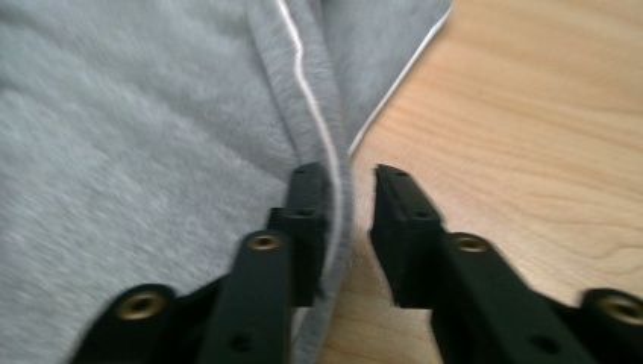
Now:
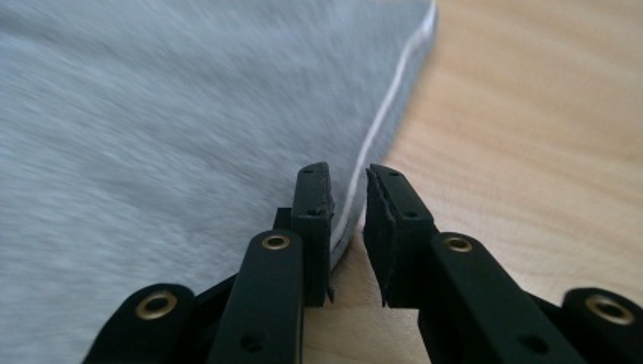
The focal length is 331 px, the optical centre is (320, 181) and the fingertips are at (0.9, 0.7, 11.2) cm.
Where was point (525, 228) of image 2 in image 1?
[551, 183]
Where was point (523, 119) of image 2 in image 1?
[542, 84]
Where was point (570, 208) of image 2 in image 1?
[594, 162]
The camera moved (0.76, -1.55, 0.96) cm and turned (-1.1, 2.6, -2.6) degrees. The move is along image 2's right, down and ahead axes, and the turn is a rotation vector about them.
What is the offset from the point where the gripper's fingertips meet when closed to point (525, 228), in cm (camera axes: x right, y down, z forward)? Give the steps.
Match in image 1: (551, 183)
Lens distortion: small
Without the rotation = (551, 183) rotated by (1.1, -2.6, 2.6) degrees = (529, 187)
Disparity in y = 187 - 228 = -41 px
Pixels from centre = 187 - 181 = 6 px
Depth = (focal length × move down - pixels from centre × move ahead) / disparity = (331 × (-1.55) - 6 × 0.96) / (-41) = (-513.05 - 5.76) / (-41) = -518.81 / (-41) = 12.7 cm
Right of the camera = (x - centre x) × depth / focal length = (525 - 320) × 12.7 / 331 = 7.9 cm
Down from the camera = (y - centre y) × depth / focal length = (228 - 181) × 12.7 / 331 = 1.8 cm
From the fingertips = (right, down, depth) - fingertips = (7.9, 1.8, 12.7) - (0.9, 0.7, 11.2) = (7.0, 1.1, 1.5) cm
Between the fingers? no
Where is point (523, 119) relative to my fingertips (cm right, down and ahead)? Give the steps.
Match in image 1: (542, 84)
Lens distortion: small
Without the rotation = (542, 84) rotated by (1.1, -2.6, 2.6) degrees = (526, 90)
Disparity in y = 90 - 119 = -29 px
Pixels from centre = 90 - 181 = -91 px
Depth = (focal length × move down - pixels from centre × move ahead) / disparity = (331 × (-1.55) - (-91) × 0.96) / (-29) = (-513.05 - (-87.36)) / (-29) = -425.69 / (-29) = 14.7 cm
Right of the camera = (x - centre x) × depth / focal length = (523 - 320) × 14.7 / 331 = 9.0 cm
Down from the camera = (y - centre y) × depth / focal length = (119 - 181) × 14.7 / 331 = -2.8 cm
From the fingertips = (right, down, depth) - fingertips = (9.0, -2.8, 14.7) - (0.9, 0.7, 11.2) = (8.1, -3.5, 3.5) cm
Between the fingers? no
